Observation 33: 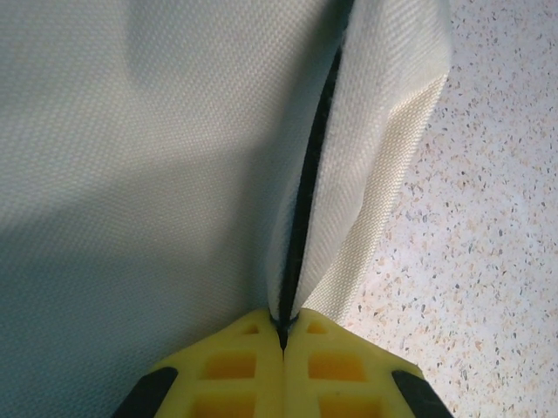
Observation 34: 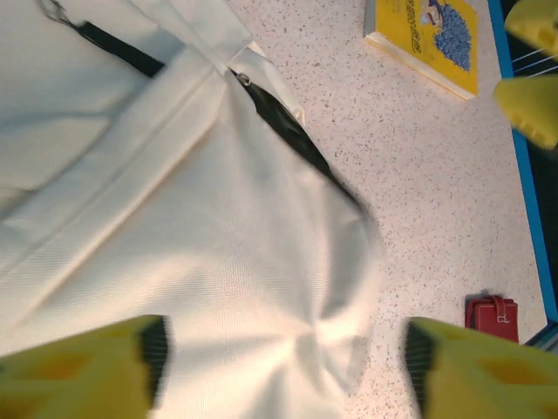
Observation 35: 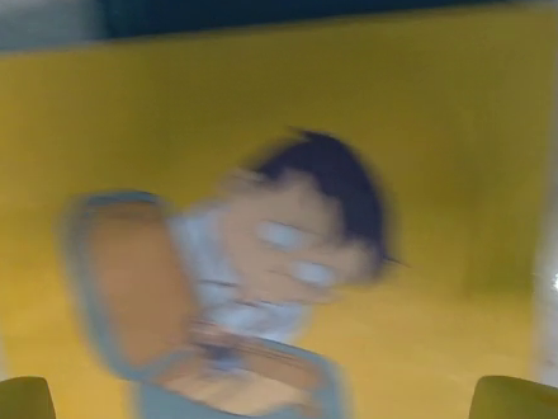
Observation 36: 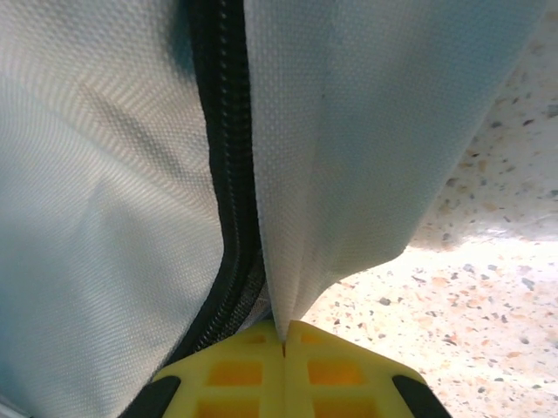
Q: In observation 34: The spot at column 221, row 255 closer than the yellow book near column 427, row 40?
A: yes
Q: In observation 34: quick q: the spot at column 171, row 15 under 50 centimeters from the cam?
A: yes
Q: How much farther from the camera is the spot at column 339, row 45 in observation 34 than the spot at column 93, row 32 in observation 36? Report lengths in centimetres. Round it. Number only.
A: 31
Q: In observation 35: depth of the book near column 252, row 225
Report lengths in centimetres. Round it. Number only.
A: 12
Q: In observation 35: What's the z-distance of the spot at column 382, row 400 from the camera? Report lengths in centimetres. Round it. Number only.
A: 13
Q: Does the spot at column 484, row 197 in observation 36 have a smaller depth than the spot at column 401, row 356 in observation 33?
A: yes
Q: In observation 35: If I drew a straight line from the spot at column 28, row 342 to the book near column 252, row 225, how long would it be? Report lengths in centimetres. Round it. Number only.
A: 8
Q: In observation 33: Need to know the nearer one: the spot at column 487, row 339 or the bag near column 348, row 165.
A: bag near column 348, row 165
